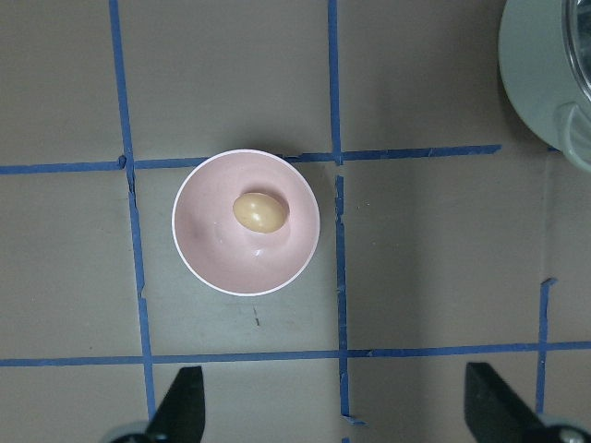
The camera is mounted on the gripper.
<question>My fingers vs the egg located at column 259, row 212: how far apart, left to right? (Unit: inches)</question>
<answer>Should be 2.1 in left.</answer>
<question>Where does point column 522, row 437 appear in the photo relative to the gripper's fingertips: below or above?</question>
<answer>Point column 522, row 437 appears below the gripper's fingertips in the photo.</answer>
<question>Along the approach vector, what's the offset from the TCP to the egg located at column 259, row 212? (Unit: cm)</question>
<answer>About 30.4 cm along the axis.</answer>
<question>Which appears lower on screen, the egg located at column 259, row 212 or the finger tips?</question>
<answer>In the picture, the finger tips appear lower than the egg located at column 259, row 212.</answer>
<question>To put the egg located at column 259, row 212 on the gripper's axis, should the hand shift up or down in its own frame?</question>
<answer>Go up.</answer>
